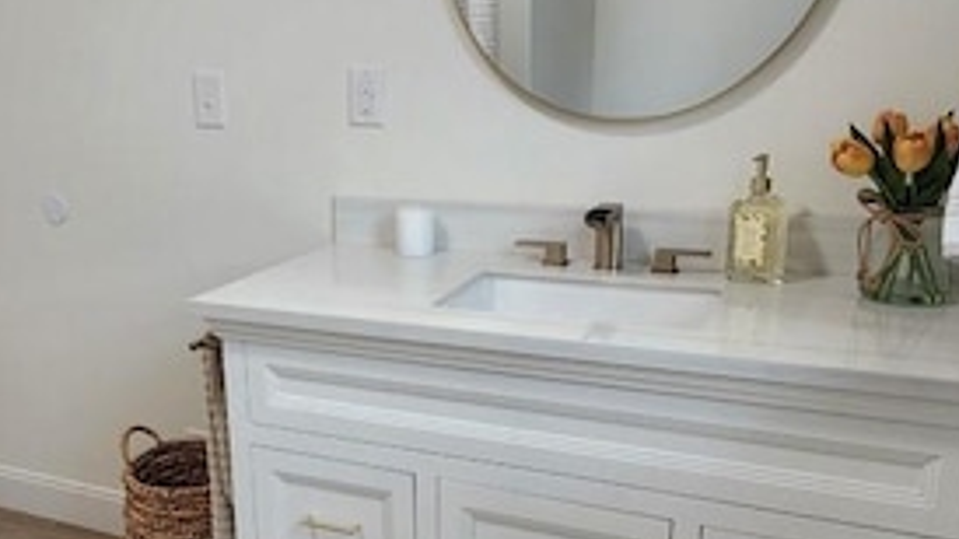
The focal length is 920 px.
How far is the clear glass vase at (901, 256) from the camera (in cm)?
141.5
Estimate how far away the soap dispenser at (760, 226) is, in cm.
154.3
